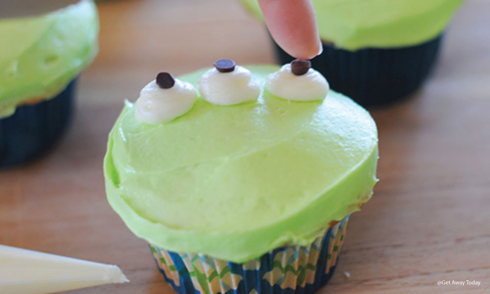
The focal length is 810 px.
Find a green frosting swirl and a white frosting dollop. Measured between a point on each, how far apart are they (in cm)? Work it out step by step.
Green frosting swirl: pixel (241, 171), depth ≈ 21.4 cm
White frosting dollop: pixel (228, 86), depth ≈ 23.0 cm
Offset in the image plane ≈ 2.4 cm
Depth offset = 23.0 − 21.4 = 1.6 cm
Distance = √(offset in the image plane² + depth offset²) = √(2.4² + 1.6²) = 2.9 cm
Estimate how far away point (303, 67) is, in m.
0.236
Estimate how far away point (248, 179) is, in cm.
21.3
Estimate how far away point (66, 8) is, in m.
0.299
